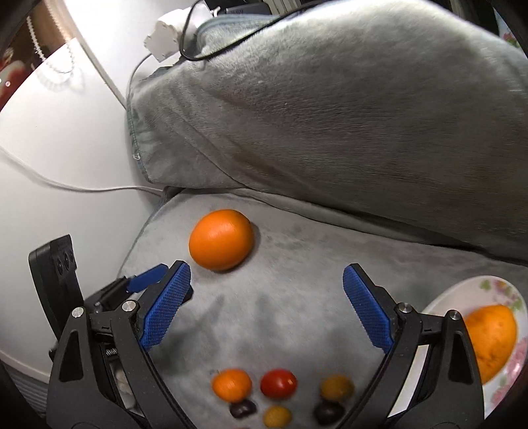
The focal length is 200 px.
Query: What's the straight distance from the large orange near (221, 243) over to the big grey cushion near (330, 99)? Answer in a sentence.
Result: As the crow flies, the large orange near (221, 243) to the big grey cushion near (330, 99) is 162 millimetres.
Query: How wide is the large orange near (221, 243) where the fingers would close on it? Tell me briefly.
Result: The large orange near (221, 243) is roughly 75 millimetres across.
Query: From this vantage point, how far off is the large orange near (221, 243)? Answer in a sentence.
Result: Looking through the camera, the large orange near (221, 243) is about 200 millimetres away.
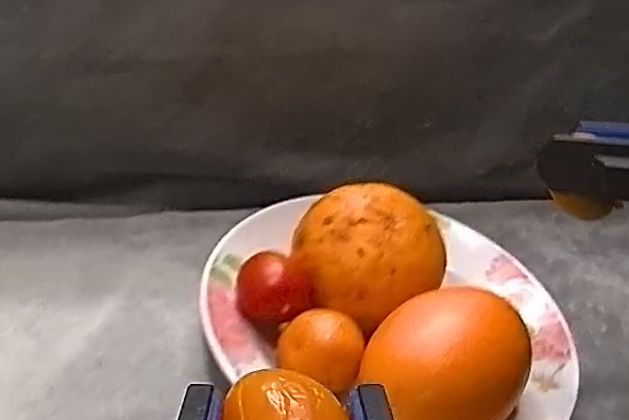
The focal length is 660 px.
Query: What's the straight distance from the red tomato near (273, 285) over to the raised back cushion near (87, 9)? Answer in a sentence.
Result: As the crow flies, the red tomato near (273, 285) to the raised back cushion near (87, 9) is 155 millimetres.
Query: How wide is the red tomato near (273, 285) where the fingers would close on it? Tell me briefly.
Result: The red tomato near (273, 285) is roughly 29 millimetres across.
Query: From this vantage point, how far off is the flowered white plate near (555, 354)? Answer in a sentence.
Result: Looking through the camera, the flowered white plate near (555, 354) is about 294 millimetres away.
